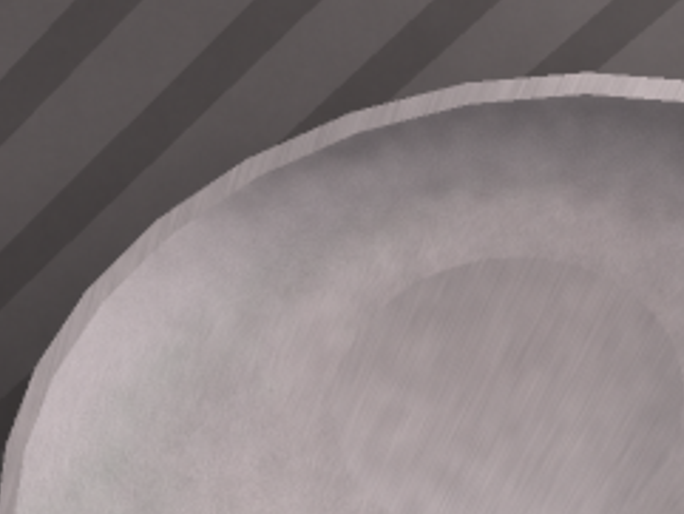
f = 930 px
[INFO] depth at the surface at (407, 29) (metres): 0.17
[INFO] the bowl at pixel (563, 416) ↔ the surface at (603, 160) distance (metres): 0.07
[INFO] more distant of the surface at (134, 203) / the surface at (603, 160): surface at (134, 203)
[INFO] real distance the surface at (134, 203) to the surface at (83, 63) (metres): 0.03
